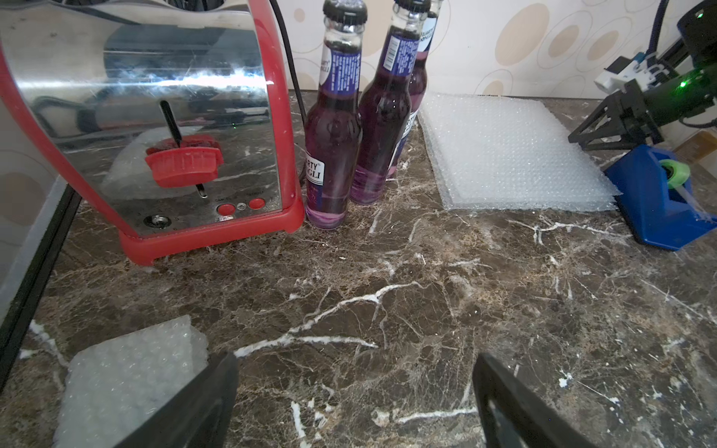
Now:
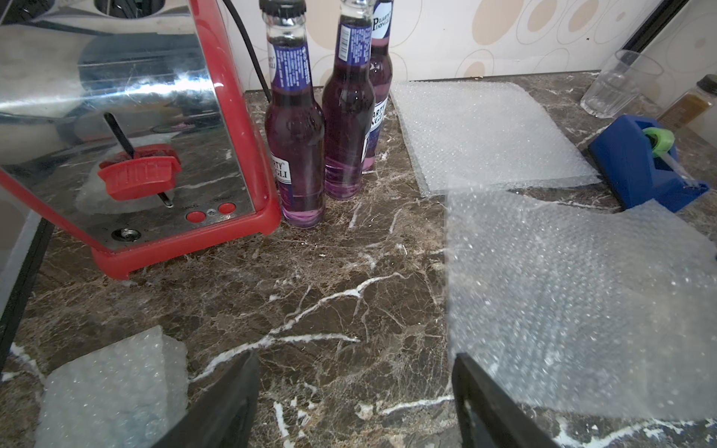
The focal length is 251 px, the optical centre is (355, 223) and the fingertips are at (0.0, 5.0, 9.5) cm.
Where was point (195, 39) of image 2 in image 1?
[253, 36]
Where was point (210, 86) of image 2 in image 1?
[262, 83]
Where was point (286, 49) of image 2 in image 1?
[342, 54]
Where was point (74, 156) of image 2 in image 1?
[124, 139]
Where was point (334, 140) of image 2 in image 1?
[364, 146]
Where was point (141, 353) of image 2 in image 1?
[169, 342]
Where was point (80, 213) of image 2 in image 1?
[119, 196]
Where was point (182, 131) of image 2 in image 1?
[229, 124]
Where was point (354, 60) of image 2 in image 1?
[398, 71]
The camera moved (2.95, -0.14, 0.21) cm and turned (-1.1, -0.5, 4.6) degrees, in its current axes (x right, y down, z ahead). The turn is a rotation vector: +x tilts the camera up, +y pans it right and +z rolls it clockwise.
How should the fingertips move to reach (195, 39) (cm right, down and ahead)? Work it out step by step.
Match in image 1: (253, 36)
Lens distortion: small
With the camera's turn undone = (253, 36) rotated by (1.1, 0.5, -4.6) degrees = (239, 38)
Shift in x = 239 - 195 = 44 px
Pixels from centre = 239 - 355 = -116 px
Depth = (focal length * move right - pixels from centre * move ahead) / shift = (251 * 2.95 - (-116) * 0.21) / 44 = (740.45 - (-24.36)) / 44 = 764.81 / 44 = 17.4 cm
Right of the camera ≈ -11.1 cm
Down from the camera ≈ -12.0 cm
Offset = (right, down, depth) - fingertips = (-11.1, -12.0, 17.4) - (0.0, 5.0, 9.5) = (-11.1, -17.0, 7.9) cm
Between the fingers? no
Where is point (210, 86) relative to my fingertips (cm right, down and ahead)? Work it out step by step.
Match in image 1: (262, 83)
Lens distortion: small
With the camera's turn undone = (262, 83) rotated by (1.1, 0.5, -4.6) degrees = (252, 85)
Shift in x = 252 - 210 = 42 px
Pixels from centre = 252 - 355 = -103 px
Depth = (focal length * move right - pixels from centre * move ahead) / shift = (251 * 2.95 - (-103) * 0.21) / 42 = (740.45 - (-21.63)) / 42 = 762.08 / 42 = 18.1 cm
Right of the camera ≈ -10.5 cm
Down from the camera ≈ -9.3 cm
Offset = (right, down, depth) - fingertips = (-10.5, -9.3, 18.1) - (0.0, 5.0, 9.5) = (-10.5, -14.3, 8.6) cm
Between the fingers? no
